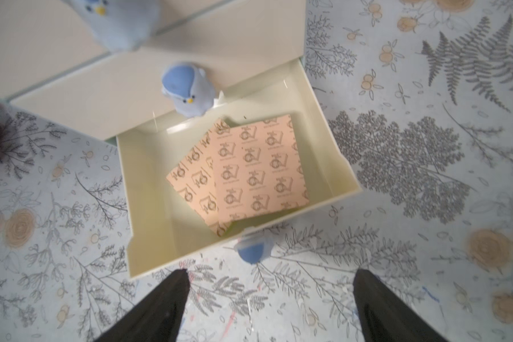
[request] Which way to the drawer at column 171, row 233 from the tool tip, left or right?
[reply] Left.
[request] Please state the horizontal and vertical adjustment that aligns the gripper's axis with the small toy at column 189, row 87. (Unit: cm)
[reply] 4.9 cm left, 7.9 cm up.
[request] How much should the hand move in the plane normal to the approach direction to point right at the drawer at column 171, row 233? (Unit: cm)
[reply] 9.8 cm left, 4.7 cm down.
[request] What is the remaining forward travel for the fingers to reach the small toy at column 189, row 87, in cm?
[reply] Roughly 5.7 cm.
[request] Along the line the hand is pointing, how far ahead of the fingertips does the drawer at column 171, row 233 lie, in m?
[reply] Roughly 0.079 m.
